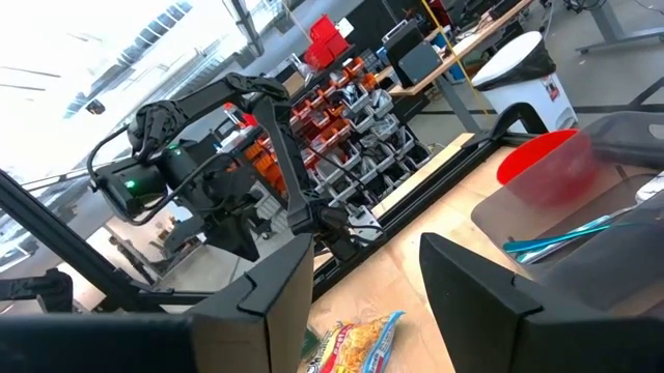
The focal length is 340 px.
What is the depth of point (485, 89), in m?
1.973
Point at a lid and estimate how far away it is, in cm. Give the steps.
Position in the image: (513, 53)
Opposite edges: (473, 84), (539, 33)
Span in the image = sqrt((539 - 473)^2 + (84 - 33)^2) = 83 px
True span ≈ 45.7 cm
Distance = focal length * true span / span in the image = 340 * 45.7 / 83 = 187.2 cm
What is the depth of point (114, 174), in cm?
43.1
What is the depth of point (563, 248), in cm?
36.4
